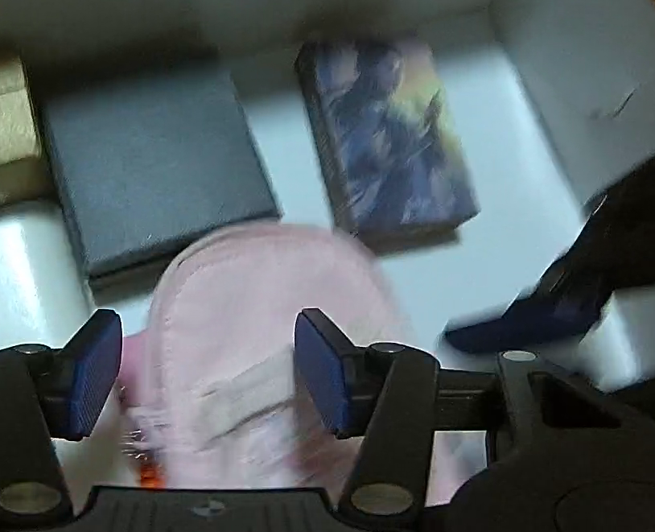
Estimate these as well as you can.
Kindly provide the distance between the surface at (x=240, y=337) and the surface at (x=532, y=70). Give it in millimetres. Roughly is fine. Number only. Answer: 207
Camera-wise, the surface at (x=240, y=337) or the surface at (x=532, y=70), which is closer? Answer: surface at (x=240, y=337)
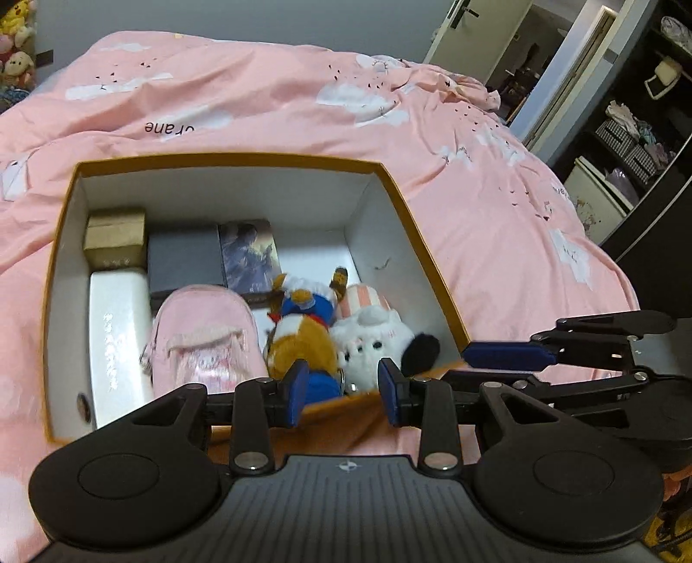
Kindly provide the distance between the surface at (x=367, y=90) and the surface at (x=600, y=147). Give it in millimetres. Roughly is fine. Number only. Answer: 1884
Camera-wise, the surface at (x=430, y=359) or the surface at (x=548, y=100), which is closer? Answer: surface at (x=430, y=359)
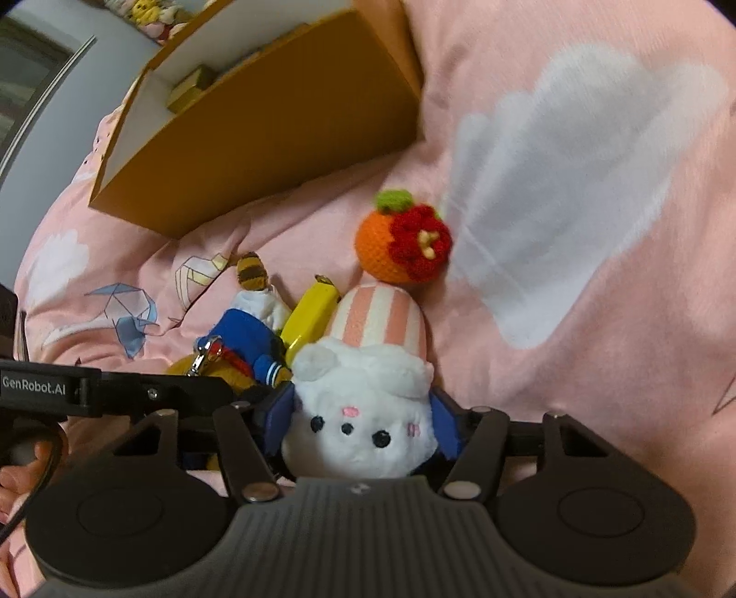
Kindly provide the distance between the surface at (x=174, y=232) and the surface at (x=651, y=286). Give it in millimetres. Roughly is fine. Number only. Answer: 385
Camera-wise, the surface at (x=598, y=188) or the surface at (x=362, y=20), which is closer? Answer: surface at (x=598, y=188)
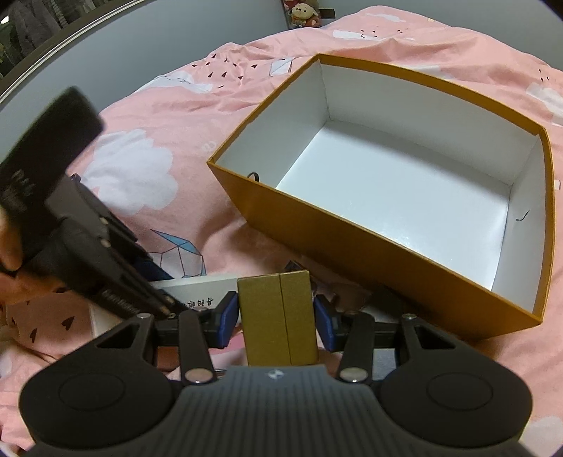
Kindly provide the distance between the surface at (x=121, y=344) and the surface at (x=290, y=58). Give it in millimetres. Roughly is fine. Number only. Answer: 531
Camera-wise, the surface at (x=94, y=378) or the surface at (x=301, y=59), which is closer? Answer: surface at (x=94, y=378)
